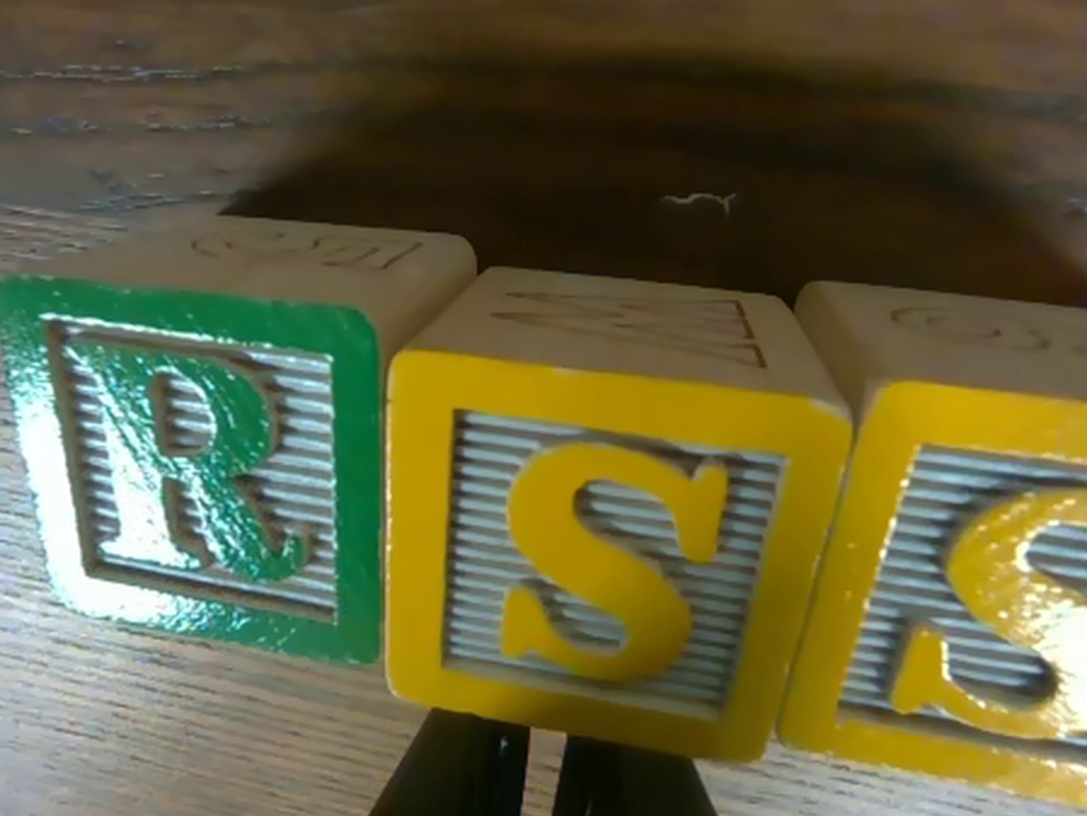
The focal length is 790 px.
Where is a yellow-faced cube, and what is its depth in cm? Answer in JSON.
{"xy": [1039, 645], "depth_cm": 5.2}
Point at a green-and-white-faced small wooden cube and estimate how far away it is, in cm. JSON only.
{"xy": [204, 337], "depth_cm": 5.6}
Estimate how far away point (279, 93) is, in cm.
7.8
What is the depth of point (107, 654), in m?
0.113
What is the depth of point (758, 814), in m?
0.102
